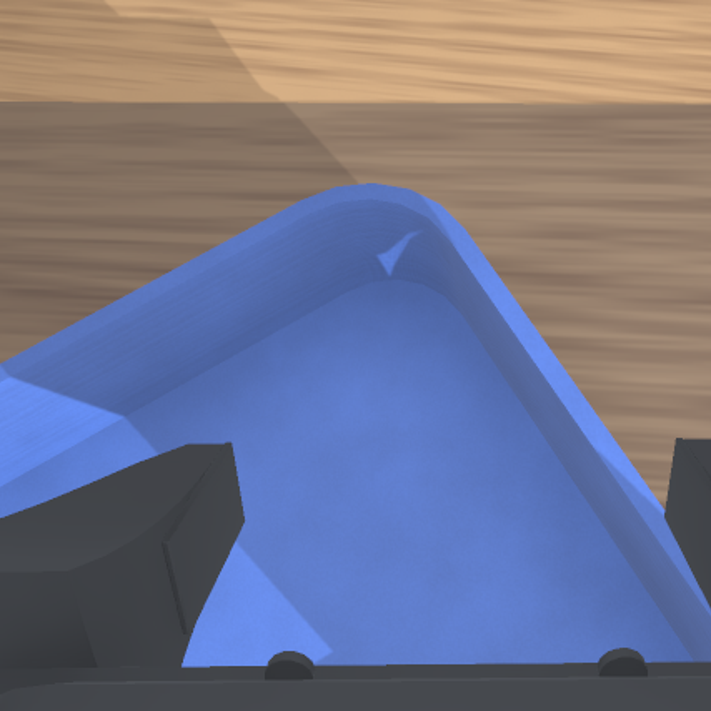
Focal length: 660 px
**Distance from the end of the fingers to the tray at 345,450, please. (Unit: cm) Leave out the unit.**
9.4

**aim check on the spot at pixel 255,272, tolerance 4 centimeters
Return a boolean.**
false

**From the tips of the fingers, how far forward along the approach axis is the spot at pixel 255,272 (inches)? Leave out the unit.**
3.4

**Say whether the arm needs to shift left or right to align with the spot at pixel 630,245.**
right

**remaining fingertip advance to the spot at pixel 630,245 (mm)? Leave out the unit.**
124

